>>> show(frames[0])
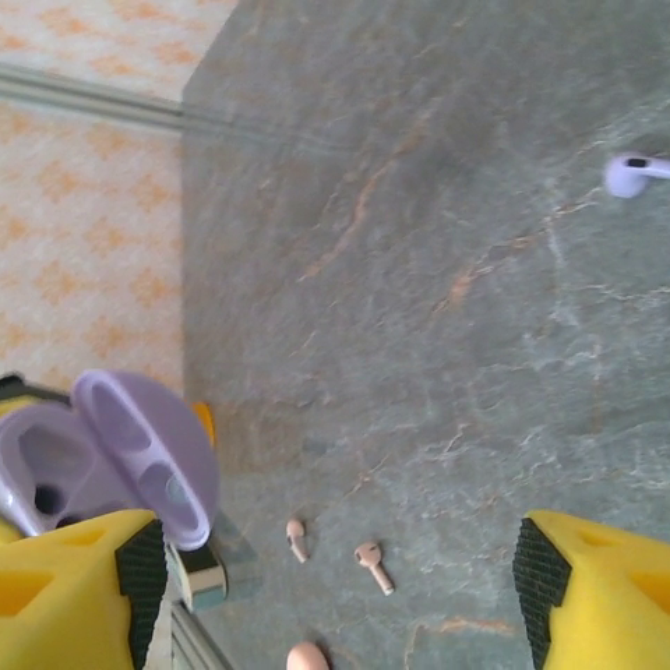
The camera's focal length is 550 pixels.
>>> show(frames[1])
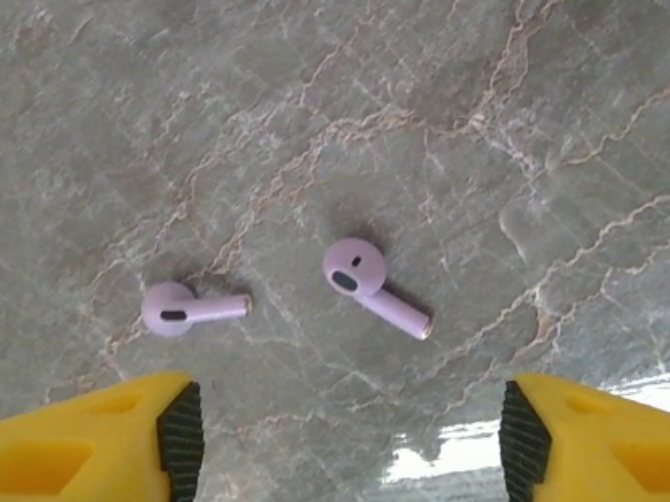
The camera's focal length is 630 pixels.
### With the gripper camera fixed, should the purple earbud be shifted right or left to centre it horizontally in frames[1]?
right

